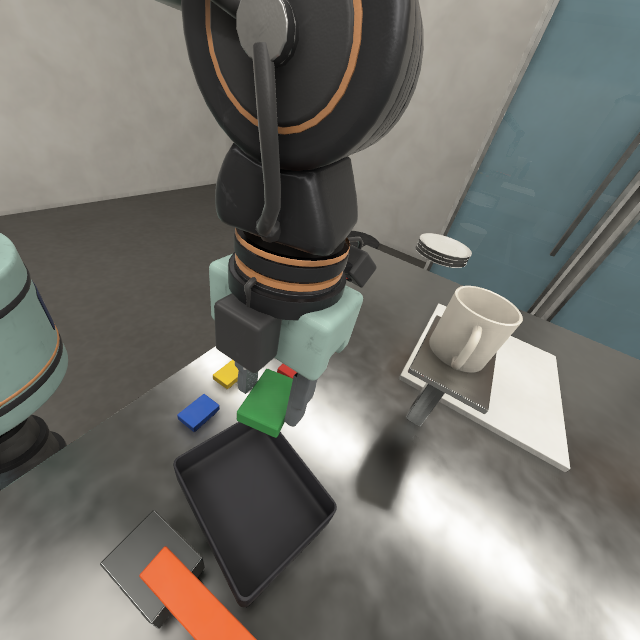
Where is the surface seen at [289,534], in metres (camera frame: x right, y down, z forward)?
(-0.039, 0.278, 0.377)

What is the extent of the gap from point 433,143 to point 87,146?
332.2 cm

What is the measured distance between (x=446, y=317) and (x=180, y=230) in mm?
3058

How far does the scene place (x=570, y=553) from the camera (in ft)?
1.396

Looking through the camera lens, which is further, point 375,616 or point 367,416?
point 367,416

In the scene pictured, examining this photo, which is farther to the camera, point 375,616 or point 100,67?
point 100,67

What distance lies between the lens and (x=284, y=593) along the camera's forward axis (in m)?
0.335

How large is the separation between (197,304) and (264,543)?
193.0cm

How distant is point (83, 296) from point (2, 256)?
5.874ft

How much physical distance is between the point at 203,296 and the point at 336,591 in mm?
2076

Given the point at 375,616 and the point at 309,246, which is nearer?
the point at 309,246

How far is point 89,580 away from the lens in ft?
1.031

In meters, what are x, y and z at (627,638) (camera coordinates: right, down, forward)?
(0.382, 0.396, 0.362)

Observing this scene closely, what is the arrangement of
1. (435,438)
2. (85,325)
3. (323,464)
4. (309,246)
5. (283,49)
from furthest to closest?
(85,325) → (435,438) → (323,464) → (309,246) → (283,49)

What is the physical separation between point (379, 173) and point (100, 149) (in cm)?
284.4

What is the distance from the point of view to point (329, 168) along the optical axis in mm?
125

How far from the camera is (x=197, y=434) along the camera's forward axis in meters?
0.457

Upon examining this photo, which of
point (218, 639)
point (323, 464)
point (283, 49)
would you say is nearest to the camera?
point (283, 49)

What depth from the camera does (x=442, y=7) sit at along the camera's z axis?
2.399 meters

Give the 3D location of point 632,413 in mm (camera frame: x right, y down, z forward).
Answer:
(739, 221, 688)

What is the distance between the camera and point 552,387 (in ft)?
2.241

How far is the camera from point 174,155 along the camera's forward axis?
137.92 inches

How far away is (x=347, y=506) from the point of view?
1.371ft
